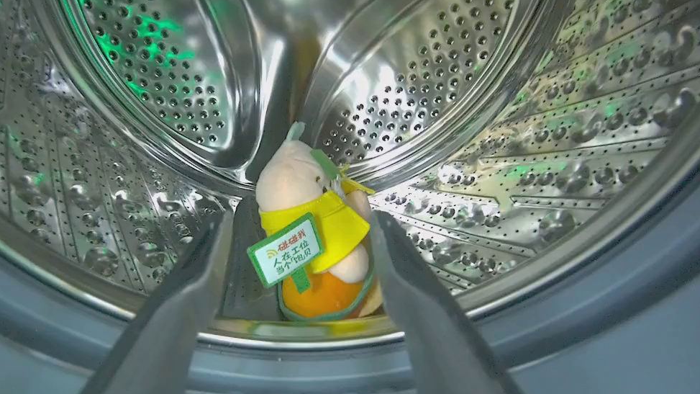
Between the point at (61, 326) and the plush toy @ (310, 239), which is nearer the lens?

point at (61, 326)

